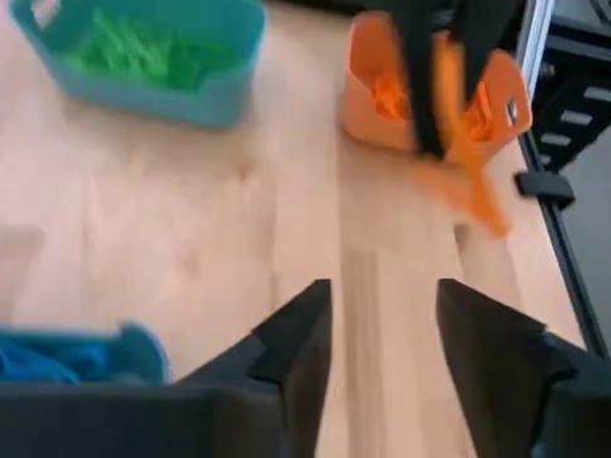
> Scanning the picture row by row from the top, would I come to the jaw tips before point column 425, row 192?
no
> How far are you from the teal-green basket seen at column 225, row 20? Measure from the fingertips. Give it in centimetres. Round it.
32
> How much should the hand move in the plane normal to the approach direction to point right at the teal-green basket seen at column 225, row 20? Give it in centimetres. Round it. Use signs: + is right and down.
-11, -10
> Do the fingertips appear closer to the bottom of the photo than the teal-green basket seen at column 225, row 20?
yes
